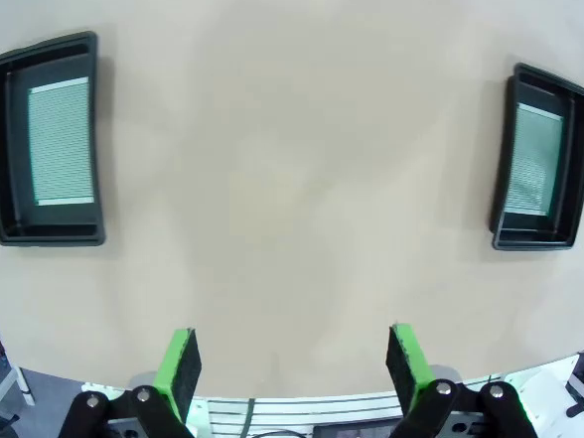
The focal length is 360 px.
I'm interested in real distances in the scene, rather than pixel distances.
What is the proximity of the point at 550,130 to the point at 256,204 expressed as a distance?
0.338 meters

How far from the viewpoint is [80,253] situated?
1.066 ft

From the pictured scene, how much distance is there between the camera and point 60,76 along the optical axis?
0.273 m

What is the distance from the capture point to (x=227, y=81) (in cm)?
29.3

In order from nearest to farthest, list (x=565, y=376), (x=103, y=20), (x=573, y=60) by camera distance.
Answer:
(x=103, y=20), (x=573, y=60), (x=565, y=376)

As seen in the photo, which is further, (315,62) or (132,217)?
(132,217)

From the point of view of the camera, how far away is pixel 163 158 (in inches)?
12.10

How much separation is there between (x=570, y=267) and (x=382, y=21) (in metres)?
0.394

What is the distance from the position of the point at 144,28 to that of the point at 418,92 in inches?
10.16

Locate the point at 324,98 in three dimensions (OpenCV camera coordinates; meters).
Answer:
(0.028, -0.106, 0.304)

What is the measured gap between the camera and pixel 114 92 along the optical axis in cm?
28.6

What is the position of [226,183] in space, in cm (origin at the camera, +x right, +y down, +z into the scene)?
(-5.8, -3.2, 31.8)

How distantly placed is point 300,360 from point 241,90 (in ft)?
0.933

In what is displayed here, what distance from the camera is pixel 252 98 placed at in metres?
0.299

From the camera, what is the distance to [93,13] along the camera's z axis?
0.858ft

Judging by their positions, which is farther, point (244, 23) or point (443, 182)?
point (443, 182)

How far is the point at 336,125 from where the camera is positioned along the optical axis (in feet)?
1.021

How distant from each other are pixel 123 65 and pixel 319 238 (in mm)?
246

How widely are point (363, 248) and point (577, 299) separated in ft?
1.188

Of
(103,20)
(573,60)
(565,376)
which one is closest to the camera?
(103,20)

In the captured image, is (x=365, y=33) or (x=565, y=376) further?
(x=565, y=376)

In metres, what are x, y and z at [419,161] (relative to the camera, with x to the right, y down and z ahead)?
(0.122, -0.055, 0.325)

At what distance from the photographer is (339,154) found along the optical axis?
318 mm
